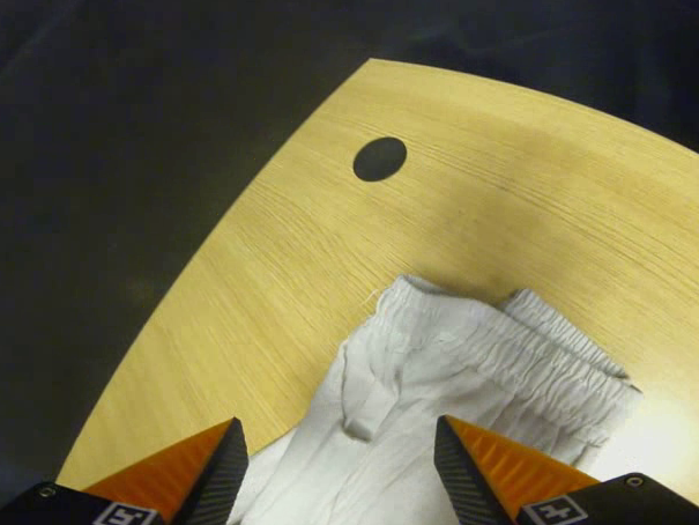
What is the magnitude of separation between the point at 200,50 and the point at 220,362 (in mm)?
350

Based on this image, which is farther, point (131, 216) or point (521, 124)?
point (131, 216)

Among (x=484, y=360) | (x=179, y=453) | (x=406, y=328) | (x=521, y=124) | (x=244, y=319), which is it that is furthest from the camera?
(x=244, y=319)

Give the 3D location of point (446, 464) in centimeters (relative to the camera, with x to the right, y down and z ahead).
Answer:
(3.8, 8.6, 11.8)

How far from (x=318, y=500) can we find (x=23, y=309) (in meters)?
0.379

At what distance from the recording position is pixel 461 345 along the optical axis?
210 mm

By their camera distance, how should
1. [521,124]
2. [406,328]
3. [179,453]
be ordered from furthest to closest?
[521,124], [406,328], [179,453]

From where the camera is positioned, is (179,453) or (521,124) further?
(521,124)

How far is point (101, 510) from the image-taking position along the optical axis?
54mm

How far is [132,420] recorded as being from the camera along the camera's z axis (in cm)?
37.3

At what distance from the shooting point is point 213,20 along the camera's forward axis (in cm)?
26.8

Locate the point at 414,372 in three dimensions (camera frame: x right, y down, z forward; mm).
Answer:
(40, 76, 215)

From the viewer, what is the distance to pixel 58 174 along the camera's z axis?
259mm

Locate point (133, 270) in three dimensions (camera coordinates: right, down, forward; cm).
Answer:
(-25.0, 0.9, 38.0)

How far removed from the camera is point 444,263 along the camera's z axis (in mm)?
270

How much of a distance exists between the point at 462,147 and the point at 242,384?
314 mm

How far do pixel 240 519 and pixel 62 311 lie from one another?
32.2 centimetres

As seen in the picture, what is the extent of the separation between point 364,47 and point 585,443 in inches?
20.34

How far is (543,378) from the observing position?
0.181 meters

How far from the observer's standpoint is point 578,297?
20.9 cm

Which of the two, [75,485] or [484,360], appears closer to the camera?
[484,360]

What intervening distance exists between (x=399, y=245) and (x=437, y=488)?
0.677ft

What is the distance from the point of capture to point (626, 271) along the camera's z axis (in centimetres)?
19.7
